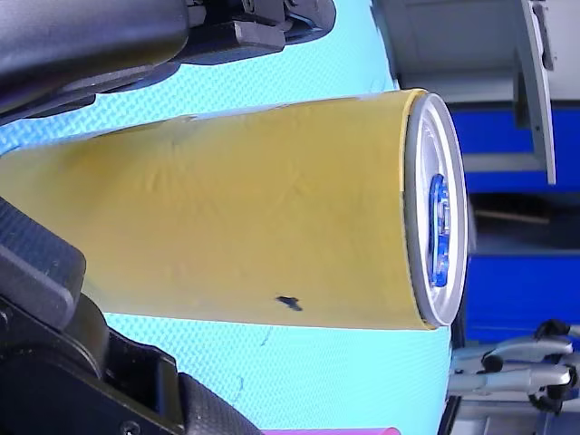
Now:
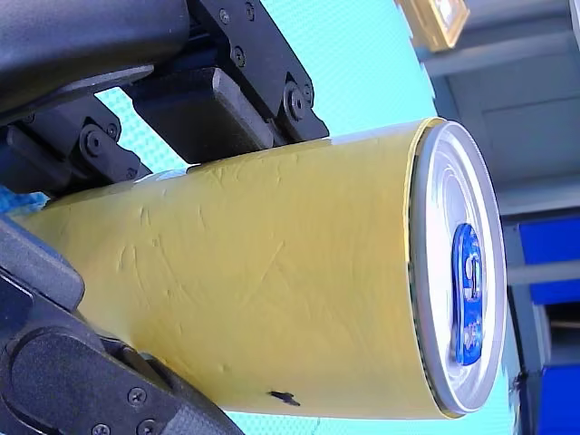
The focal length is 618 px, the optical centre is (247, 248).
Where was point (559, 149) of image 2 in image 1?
[491, 46]
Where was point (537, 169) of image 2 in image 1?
[467, 62]
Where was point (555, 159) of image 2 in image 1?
[486, 55]
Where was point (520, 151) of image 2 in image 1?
[450, 44]
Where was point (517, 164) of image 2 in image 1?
[446, 56]
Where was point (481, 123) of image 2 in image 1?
[411, 14]
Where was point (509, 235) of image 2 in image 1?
hidden
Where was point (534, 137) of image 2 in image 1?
[465, 32]
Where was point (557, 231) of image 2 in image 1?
[485, 123]
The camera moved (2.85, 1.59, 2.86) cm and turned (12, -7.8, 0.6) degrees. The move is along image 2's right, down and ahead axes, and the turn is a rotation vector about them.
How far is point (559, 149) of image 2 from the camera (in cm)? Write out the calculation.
In image 1: (491, 46)
Lens distortion: too large to triangulate
Depth: about 204.5 cm
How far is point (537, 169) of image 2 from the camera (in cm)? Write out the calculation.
In image 1: (467, 62)
Lens distortion: too large to triangulate
Depth: about 215.1 cm
